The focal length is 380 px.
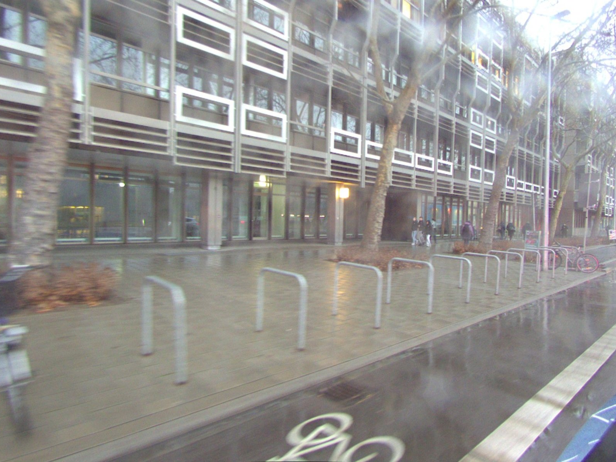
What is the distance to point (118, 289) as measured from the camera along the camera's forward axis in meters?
7.14

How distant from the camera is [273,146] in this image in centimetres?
1512

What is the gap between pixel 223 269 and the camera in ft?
33.1

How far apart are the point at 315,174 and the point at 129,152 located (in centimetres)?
866

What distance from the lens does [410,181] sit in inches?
873

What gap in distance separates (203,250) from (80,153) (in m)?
5.17

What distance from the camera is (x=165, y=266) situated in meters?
10.1

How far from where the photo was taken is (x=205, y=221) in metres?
15.0

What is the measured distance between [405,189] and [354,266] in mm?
13744

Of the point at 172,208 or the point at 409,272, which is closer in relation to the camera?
the point at 409,272

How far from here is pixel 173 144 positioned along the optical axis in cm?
1229

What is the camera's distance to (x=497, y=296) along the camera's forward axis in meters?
8.26

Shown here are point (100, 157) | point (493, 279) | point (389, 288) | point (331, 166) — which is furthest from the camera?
point (331, 166)

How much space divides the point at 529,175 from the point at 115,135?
41.8 metres

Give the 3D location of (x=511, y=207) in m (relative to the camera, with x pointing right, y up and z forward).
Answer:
(19.67, 2.21, 37.51)

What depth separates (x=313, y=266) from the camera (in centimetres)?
1120

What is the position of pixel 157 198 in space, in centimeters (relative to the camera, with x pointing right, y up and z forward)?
(-737, 154, 1850)

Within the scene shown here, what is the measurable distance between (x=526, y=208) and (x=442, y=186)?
68.5ft

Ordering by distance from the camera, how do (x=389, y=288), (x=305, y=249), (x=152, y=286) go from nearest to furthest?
(x=152, y=286), (x=389, y=288), (x=305, y=249)

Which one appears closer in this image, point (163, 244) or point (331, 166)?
point (163, 244)

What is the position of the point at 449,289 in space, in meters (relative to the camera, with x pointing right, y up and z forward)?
(3.23, -1.28, 8.87)

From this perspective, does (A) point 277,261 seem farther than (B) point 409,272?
Yes

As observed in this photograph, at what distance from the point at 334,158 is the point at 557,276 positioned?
32.0 ft
